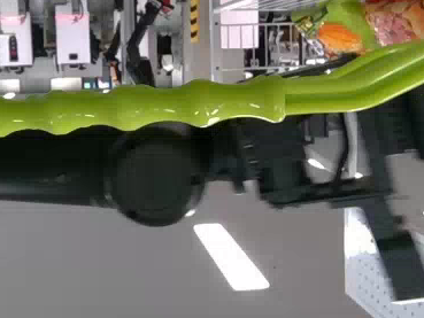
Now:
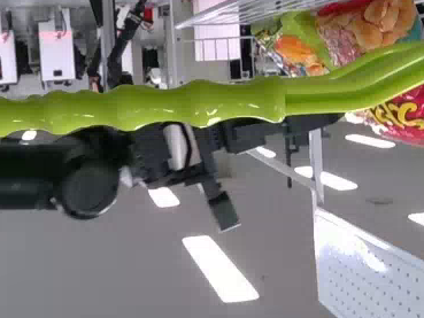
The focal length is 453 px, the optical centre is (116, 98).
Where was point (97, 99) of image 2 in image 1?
moved
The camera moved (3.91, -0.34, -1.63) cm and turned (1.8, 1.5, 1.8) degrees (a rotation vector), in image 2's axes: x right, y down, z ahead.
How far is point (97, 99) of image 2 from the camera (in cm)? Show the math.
In image 1: it moved, so can't triangulate
Estimated depth ≈ 14.0 cm
